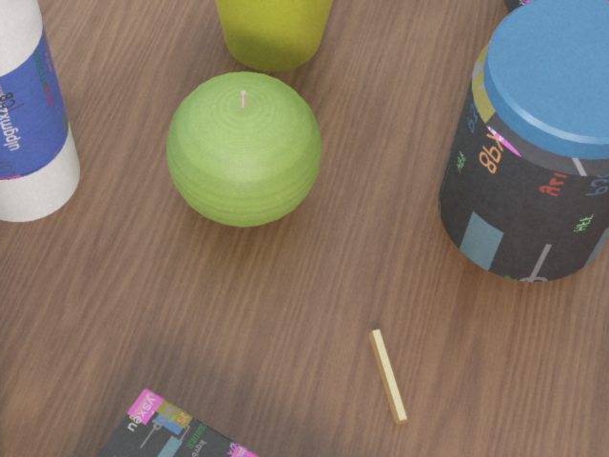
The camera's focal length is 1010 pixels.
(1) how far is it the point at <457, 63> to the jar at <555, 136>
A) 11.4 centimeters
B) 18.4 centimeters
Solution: B
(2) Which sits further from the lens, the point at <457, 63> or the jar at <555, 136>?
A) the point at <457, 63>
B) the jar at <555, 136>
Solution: A
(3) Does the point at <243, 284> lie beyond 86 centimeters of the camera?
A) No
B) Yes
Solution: A
